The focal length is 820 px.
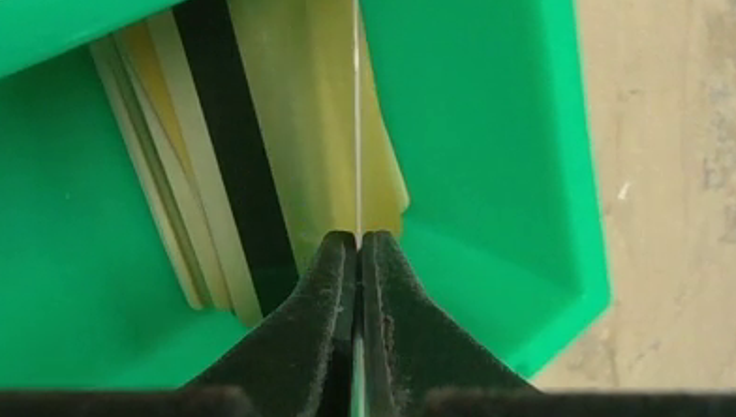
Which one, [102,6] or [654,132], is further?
[654,132]

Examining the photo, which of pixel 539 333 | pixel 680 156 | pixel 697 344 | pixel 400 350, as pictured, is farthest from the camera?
pixel 697 344

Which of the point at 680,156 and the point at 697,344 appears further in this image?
the point at 697,344

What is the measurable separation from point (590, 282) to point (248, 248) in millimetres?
81

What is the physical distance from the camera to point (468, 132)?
0.624 ft

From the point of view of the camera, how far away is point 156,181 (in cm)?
19.3

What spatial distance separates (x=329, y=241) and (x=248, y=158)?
0.059 m

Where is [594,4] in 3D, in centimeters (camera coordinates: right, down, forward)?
(8.2, -7.4, 29.2)

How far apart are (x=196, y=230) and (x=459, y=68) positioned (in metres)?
0.071

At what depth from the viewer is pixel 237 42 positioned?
17.2 centimetres

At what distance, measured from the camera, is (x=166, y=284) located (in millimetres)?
209

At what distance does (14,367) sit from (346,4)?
4.47 inches

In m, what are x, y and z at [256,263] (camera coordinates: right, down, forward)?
(-0.027, 0.013, 0.199)

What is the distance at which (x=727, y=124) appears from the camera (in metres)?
0.376

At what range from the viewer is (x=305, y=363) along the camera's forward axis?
0.085 meters

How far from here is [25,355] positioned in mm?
191

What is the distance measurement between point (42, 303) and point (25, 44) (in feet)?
0.351

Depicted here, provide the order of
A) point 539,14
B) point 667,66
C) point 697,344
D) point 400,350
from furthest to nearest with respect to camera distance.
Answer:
point 697,344
point 667,66
point 539,14
point 400,350

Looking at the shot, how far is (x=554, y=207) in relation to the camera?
181 millimetres

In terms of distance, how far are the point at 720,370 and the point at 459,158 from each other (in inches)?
12.15

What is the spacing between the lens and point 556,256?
0.189 m

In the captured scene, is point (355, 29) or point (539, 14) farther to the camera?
point (355, 29)

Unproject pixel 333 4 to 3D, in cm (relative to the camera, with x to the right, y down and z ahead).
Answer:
(-0.8, -4.5, 17.9)
